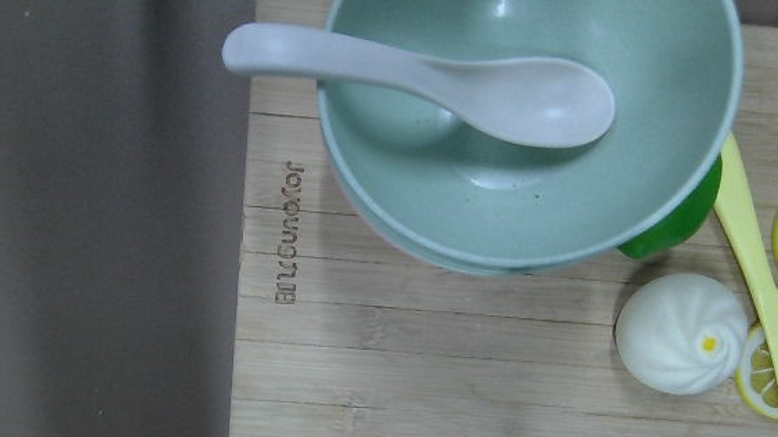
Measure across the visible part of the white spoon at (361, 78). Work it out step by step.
Real size ≈ 15.0 cm
Endpoints: (224, 61), (614, 111)
Size in the image = √((614 - 224)² + (111 - 61)²) = 393 px
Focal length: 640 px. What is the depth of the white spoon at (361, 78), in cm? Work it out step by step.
Distance = focal length · real size / size in the image = 640 · 15.0 / 393 = 24.4 cm
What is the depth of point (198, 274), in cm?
33.0
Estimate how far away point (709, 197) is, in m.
0.277
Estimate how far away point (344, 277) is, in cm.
32.2
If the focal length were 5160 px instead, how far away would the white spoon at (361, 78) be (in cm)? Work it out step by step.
Distance = focal length · real size / size in the image = 5160 · 15.0 / 393 = 196.9 cm
